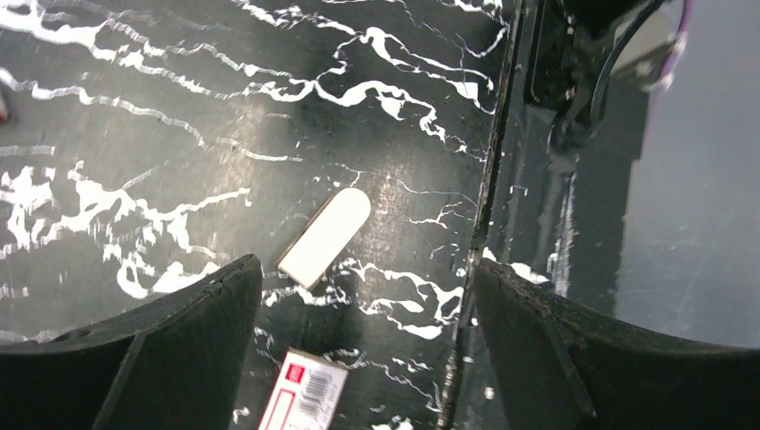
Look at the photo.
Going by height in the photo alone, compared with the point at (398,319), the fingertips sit higher.
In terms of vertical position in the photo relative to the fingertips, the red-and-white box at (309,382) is further down.
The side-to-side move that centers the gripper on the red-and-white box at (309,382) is 3.5 cm left.
